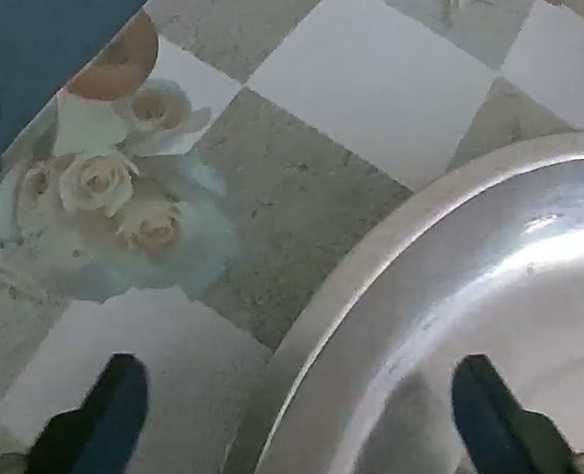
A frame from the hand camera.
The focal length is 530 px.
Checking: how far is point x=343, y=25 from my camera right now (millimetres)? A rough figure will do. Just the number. 170
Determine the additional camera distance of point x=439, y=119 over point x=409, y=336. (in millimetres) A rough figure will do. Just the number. 24
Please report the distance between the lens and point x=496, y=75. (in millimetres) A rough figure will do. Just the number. 171
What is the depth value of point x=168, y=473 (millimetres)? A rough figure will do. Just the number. 123
